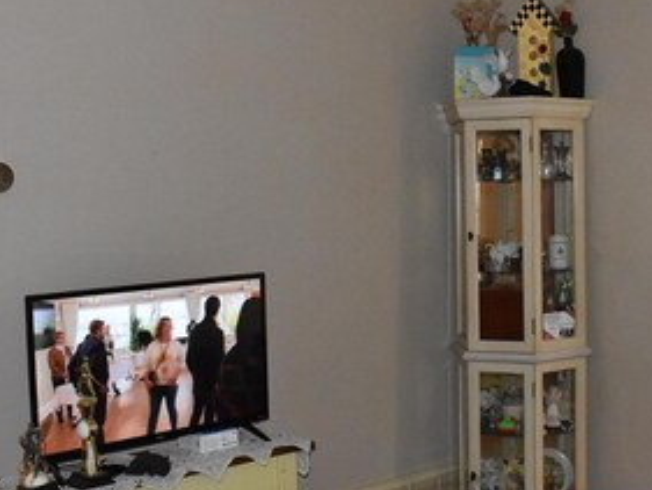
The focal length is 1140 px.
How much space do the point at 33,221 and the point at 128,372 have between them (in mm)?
535

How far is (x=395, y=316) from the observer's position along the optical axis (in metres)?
4.34

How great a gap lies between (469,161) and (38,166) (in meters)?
1.50

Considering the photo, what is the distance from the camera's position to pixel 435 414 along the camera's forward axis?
4483 mm

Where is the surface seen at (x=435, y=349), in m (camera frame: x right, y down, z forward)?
(0.43, 0.41, 4.47)

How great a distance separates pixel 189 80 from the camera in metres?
3.75

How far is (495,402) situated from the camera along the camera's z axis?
4202 millimetres

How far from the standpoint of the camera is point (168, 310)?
341 cm

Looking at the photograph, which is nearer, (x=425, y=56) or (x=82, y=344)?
(x=82, y=344)

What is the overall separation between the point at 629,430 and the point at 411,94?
1.52 metres

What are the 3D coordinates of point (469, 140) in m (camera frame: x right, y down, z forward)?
(0.52, -0.38, 4.10)

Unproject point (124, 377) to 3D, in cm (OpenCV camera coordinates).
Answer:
(-56, 37, 334)

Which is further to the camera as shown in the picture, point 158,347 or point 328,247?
point 328,247

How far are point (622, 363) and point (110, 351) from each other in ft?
6.27

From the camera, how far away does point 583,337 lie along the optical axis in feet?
13.6

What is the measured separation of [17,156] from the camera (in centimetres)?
344

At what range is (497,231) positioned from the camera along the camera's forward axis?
13.7ft

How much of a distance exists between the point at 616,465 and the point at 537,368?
556 mm

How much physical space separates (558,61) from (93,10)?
1680 mm

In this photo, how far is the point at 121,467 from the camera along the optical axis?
3272 millimetres

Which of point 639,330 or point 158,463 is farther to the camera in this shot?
point 639,330
